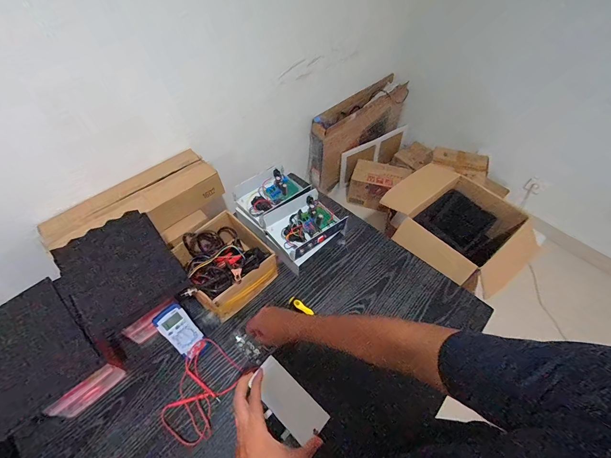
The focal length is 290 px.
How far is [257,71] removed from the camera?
55.83 inches

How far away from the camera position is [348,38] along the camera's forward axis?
155.2 centimetres

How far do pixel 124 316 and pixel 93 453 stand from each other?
263mm

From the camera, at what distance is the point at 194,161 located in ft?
3.523

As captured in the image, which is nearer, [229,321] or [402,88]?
[229,321]

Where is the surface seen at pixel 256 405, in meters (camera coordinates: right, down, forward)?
(-0.079, 0.283, 0.467)

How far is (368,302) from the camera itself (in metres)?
0.808

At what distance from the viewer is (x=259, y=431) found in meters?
0.445

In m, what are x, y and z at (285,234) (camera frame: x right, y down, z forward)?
(-0.057, 0.015, 0.821)

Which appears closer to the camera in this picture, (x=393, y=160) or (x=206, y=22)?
(x=206, y=22)

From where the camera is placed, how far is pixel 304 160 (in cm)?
177.8

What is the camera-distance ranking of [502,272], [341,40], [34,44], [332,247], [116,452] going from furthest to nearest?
[502,272], [341,40], [34,44], [332,247], [116,452]

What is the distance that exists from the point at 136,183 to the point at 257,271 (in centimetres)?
63.4

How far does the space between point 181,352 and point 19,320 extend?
0.329m

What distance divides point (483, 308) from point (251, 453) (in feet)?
2.198

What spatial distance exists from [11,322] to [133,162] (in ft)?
2.801

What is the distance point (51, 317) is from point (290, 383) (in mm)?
556

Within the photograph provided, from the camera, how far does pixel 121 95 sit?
48.40 inches

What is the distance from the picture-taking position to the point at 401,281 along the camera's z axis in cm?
82.4

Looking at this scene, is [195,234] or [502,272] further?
[502,272]

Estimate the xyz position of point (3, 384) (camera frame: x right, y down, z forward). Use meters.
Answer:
(-0.577, 0.296, 0.553)

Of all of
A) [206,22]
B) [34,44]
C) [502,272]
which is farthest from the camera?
[502,272]

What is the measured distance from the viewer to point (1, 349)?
1.874 feet
